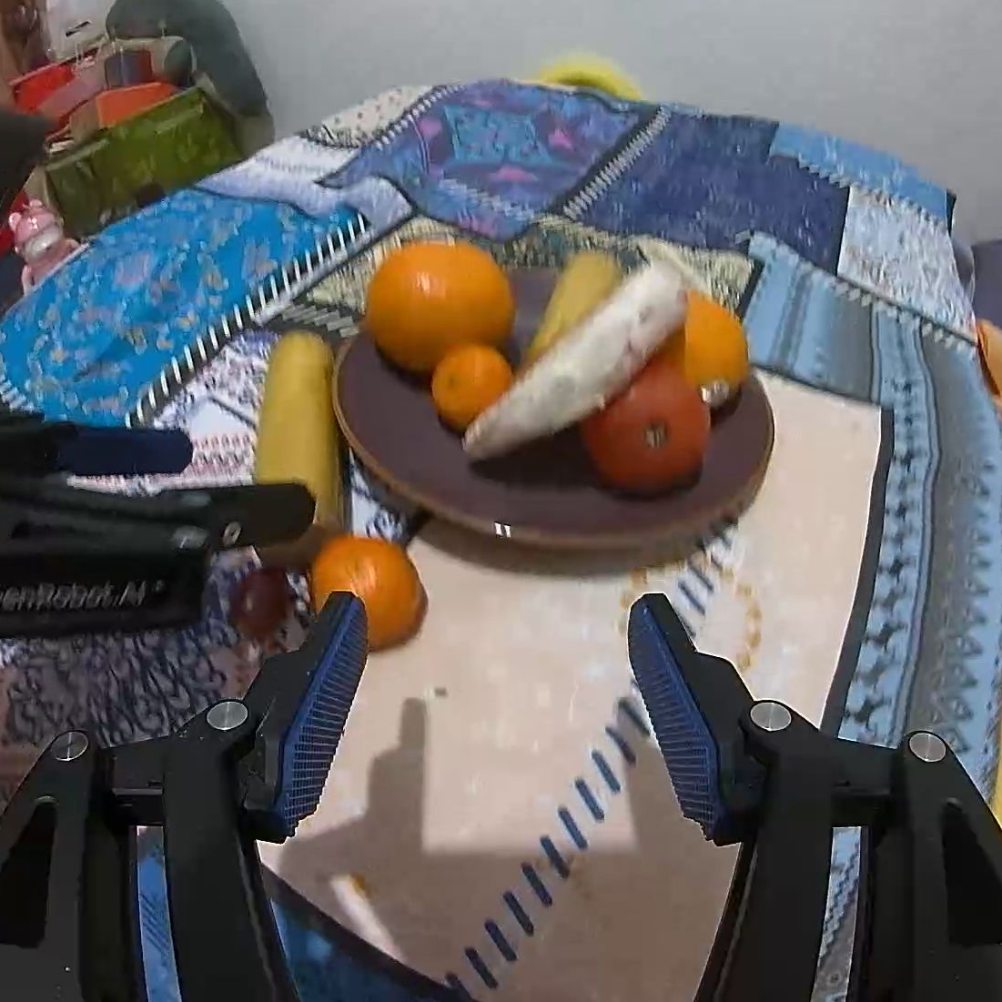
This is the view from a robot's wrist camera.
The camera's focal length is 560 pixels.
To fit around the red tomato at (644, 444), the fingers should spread 4.6 cm.
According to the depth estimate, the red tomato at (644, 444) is 18.7 cm from the camera.
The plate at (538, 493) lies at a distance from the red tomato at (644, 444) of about 4.5 cm.
